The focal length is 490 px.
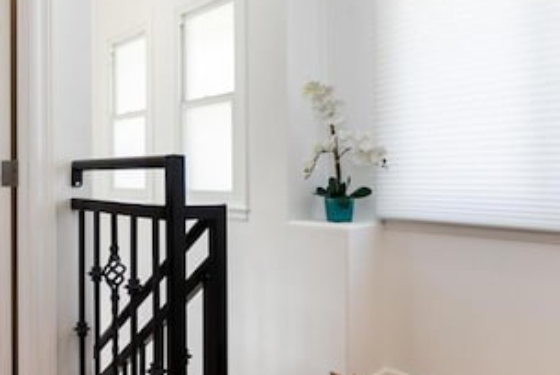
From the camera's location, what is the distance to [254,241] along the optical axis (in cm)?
262

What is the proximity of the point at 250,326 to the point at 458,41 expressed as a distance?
5.75 ft

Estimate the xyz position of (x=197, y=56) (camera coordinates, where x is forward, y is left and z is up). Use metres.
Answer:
(3.03, 0.53, 0.84)

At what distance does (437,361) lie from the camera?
88.0 inches

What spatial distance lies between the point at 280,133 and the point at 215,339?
135 cm

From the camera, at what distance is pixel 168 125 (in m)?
3.18

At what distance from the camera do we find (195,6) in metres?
2.93

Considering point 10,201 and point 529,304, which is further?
point 529,304

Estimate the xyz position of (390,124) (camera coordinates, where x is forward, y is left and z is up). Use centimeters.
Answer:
(237, -52, 31)

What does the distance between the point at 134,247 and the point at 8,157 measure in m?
0.59

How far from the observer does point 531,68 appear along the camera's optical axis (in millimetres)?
1949

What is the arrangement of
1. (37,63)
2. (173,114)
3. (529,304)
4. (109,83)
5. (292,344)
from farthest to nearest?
(109,83) → (173,114) → (292,344) → (529,304) → (37,63)

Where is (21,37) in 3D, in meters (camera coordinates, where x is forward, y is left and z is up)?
(1.54, 0.86, 0.50)

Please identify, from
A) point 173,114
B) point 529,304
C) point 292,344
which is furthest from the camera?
point 173,114

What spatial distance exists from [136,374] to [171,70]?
219 cm

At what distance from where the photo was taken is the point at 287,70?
2401 mm

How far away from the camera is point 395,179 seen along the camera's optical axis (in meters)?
2.35

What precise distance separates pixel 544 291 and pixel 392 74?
1125mm

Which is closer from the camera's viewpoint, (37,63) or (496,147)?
(37,63)

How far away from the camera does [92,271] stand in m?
1.53

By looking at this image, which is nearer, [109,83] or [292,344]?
[292,344]

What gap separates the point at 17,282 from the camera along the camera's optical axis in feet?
5.19

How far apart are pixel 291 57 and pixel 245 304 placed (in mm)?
1343
